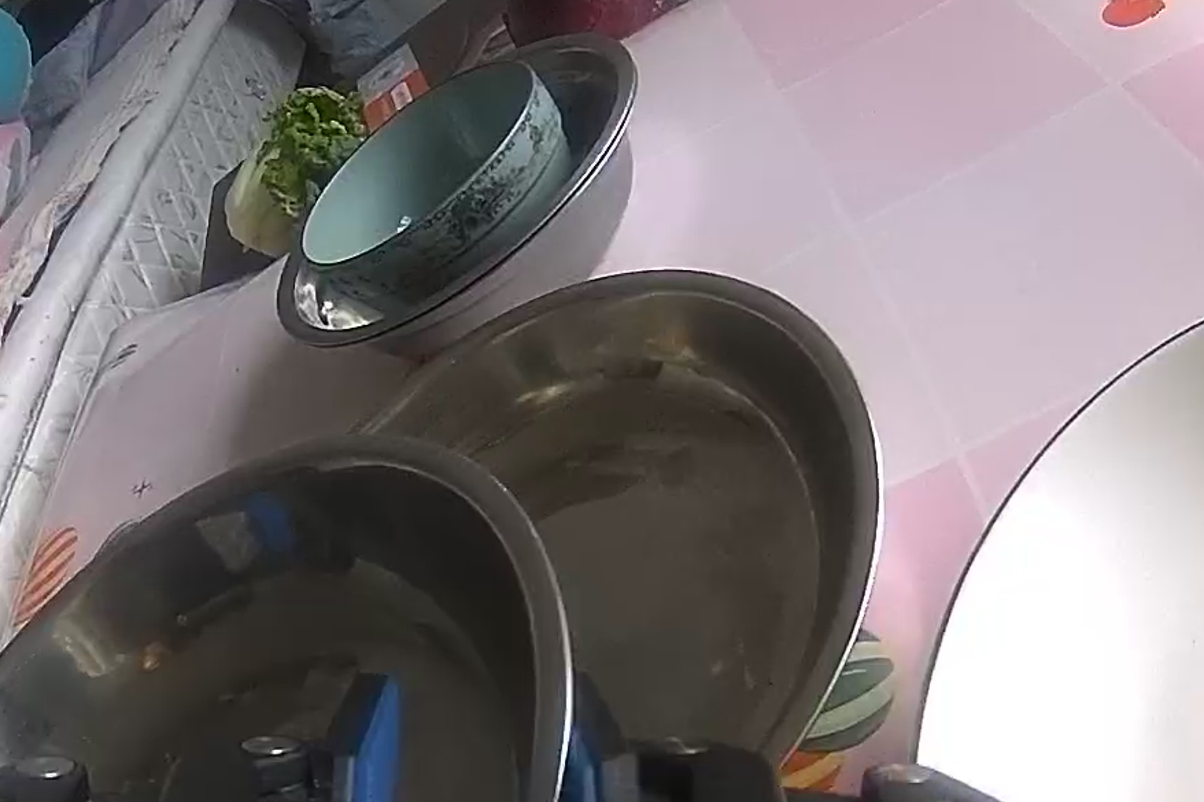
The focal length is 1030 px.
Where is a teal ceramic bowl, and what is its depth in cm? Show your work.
Location: (413, 244)
Edge pixels: (319, 278), (550, 96)
Size in pixels = √((550 - 319)² + (278 - 96)²) = 294 px
Real size ≈ 10.7 cm
Distance from the camera = focal length × real size / size in pixels = 1030 × 10.7 / 294 = 37.5 cm
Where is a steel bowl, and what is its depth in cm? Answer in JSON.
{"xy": [679, 431], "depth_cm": 27.7}
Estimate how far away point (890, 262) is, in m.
0.278
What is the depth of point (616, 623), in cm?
26.1
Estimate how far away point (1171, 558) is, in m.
0.167
